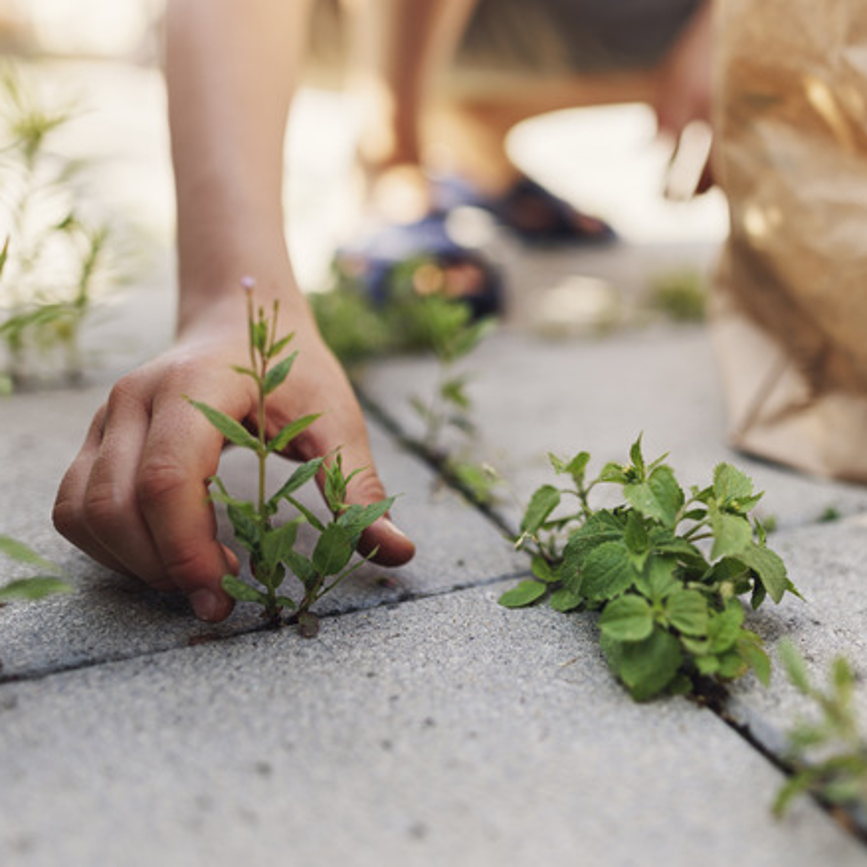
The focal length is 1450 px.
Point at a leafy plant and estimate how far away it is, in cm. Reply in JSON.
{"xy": [264, 507], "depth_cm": 42.7}
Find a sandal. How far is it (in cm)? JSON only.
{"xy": [527, 212], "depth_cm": 107.6}
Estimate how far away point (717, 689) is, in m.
0.41
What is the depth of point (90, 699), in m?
0.40
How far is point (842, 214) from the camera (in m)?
0.55
